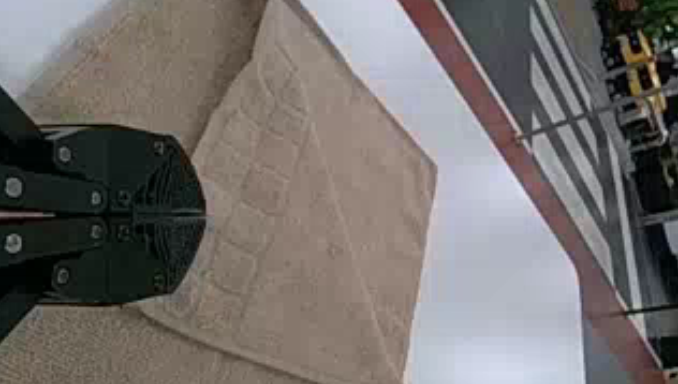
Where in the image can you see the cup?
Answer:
I don't see any cup in this image.
